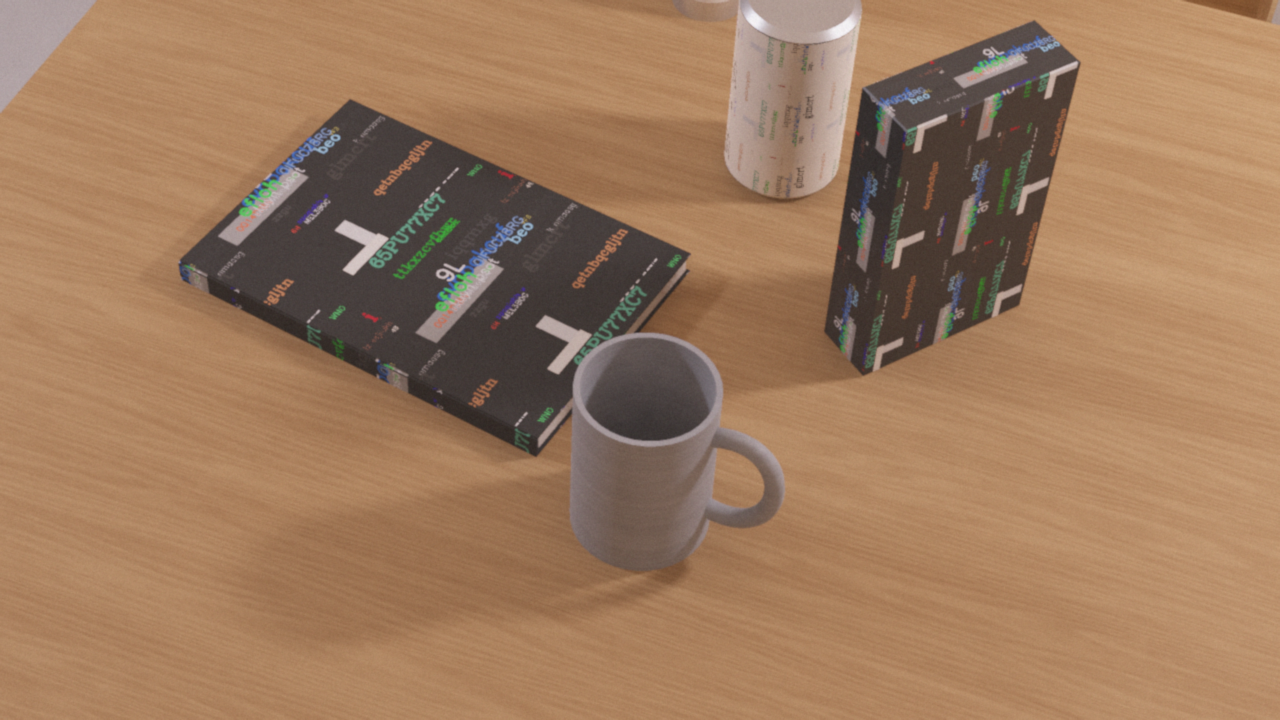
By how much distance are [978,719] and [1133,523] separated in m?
0.15

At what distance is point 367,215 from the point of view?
3.897 ft

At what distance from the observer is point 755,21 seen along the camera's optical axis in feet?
3.77

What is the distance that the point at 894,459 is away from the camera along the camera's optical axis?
3.631ft

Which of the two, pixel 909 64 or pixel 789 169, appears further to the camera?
pixel 909 64

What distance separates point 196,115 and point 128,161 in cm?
5.2

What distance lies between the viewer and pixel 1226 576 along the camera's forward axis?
1.07 m

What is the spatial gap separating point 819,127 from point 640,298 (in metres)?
0.14

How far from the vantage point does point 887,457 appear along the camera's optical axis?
3.633ft

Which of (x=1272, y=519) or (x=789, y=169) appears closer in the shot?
(x=1272, y=519)

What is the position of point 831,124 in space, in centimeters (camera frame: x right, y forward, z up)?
(10.6, 119.4, 13.0)

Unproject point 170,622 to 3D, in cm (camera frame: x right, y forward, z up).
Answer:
(-22.2, 102.2, -12.4)

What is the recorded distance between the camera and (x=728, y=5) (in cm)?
132.6

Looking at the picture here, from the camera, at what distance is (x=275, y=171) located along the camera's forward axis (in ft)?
3.96

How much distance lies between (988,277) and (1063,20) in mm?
276

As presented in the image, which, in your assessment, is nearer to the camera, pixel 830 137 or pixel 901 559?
pixel 901 559

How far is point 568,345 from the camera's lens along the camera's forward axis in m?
1.13
